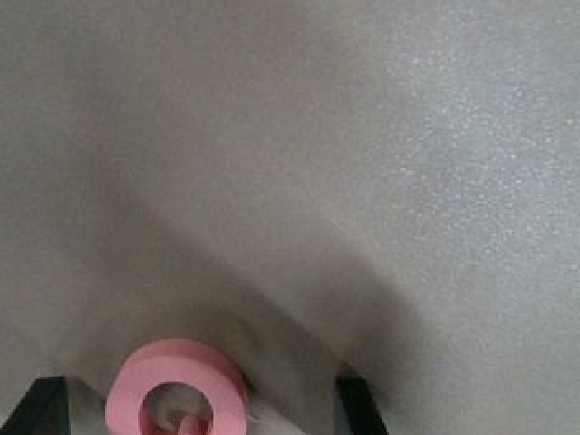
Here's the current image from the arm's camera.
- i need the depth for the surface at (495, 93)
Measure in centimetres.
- Depth: 13.7 centimetres.
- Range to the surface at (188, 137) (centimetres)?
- Close to 13.8 centimetres.
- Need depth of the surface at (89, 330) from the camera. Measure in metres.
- Roughly 0.150 metres from the viewpoint.
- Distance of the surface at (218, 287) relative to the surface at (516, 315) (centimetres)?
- About 6.8 centimetres.
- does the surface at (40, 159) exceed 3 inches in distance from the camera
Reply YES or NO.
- YES
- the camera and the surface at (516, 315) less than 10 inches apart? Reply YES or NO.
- YES
